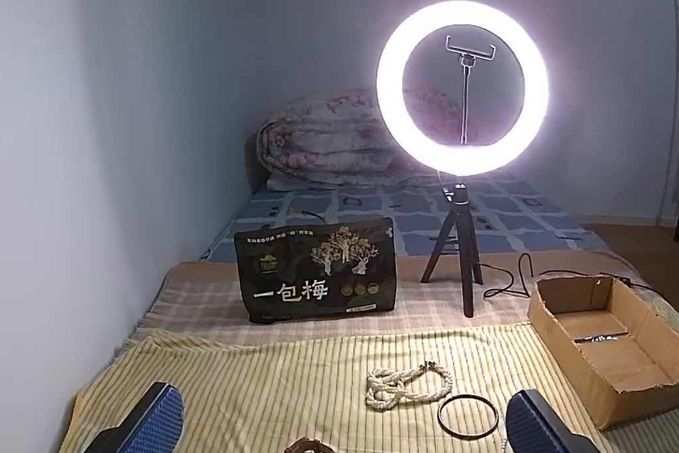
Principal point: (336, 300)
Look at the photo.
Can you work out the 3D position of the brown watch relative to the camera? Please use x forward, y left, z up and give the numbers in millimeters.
(390, 36, -175)
